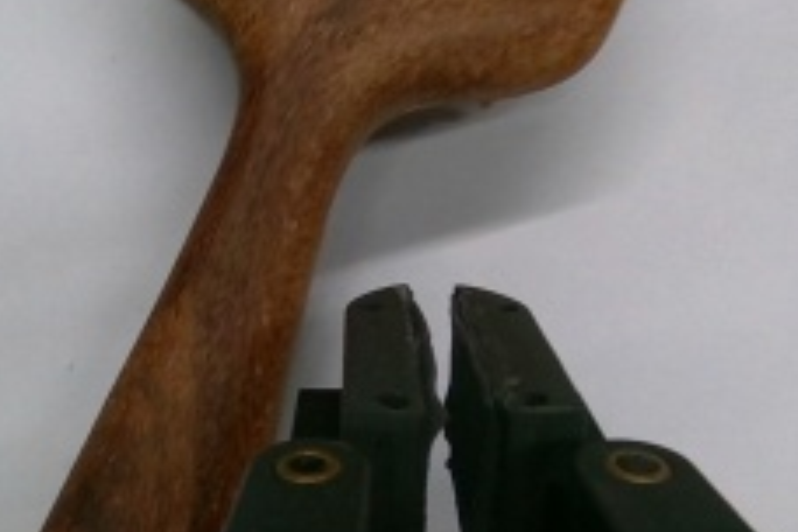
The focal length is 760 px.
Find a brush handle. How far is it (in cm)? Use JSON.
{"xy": [187, 418], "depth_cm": 10.3}
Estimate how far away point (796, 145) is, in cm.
15.0
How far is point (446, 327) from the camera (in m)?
0.14
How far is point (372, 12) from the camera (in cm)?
10.9
